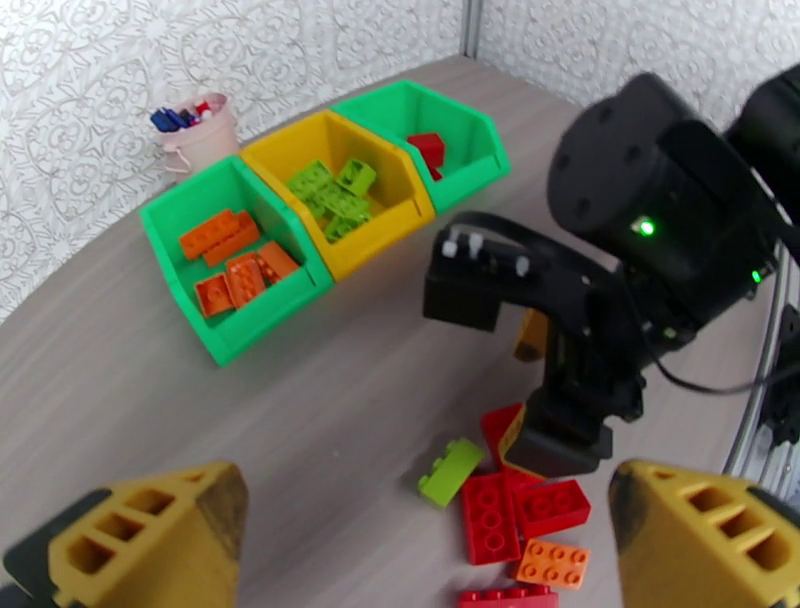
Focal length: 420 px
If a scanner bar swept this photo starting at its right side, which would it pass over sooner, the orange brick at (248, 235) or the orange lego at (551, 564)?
the orange lego
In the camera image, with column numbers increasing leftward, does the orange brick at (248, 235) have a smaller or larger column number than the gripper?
larger
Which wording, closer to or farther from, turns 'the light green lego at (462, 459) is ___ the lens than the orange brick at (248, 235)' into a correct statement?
closer to
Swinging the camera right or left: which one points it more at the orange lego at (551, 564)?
right
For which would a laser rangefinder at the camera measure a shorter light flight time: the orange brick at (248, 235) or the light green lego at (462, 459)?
the light green lego
